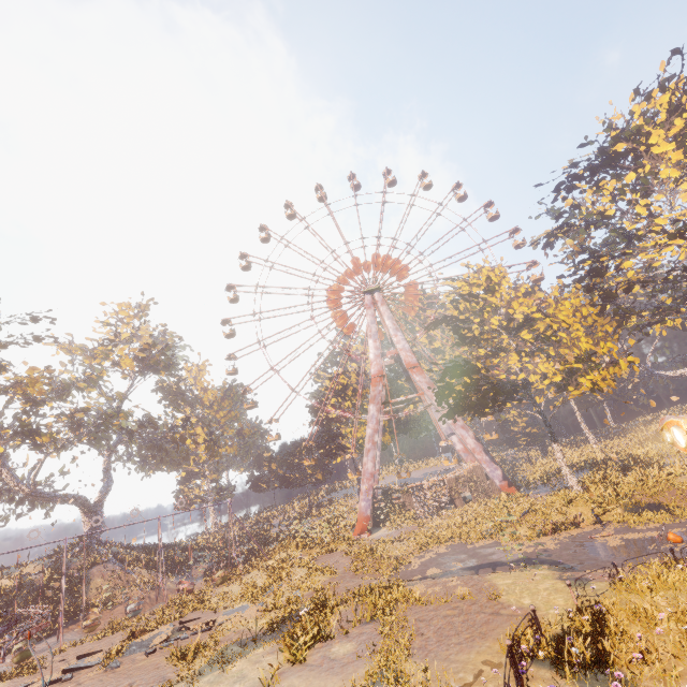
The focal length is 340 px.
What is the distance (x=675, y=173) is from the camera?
98.3 ft

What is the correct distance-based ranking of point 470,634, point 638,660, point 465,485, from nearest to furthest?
point 638,660
point 470,634
point 465,485

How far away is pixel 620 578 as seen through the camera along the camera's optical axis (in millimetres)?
11164

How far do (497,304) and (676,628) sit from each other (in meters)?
21.7

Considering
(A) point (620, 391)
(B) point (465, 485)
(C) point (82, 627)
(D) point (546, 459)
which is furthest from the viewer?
(A) point (620, 391)

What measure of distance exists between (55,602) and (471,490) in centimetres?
3726

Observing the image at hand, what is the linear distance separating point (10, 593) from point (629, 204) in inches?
2353

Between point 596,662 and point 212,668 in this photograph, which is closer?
point 596,662

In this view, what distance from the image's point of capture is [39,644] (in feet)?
76.2

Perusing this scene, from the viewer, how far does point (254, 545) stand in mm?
41844

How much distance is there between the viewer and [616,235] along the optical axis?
121 feet

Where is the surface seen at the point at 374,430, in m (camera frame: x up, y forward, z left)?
(-9.47, 37.19, -3.31)

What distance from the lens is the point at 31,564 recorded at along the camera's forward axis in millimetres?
30375

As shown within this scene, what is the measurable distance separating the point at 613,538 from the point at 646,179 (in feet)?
94.8

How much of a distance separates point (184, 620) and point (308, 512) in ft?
116

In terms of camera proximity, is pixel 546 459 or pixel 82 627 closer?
pixel 82 627

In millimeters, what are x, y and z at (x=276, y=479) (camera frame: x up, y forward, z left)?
(-25819, 65312, 12756)

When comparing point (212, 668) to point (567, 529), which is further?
point (567, 529)

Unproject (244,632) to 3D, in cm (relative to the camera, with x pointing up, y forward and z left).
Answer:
(-1329, 1578, 456)

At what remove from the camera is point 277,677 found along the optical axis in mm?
10898

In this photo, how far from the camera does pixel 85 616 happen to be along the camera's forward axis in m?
26.7

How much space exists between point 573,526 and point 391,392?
4840cm

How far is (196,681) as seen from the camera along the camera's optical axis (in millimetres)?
11938
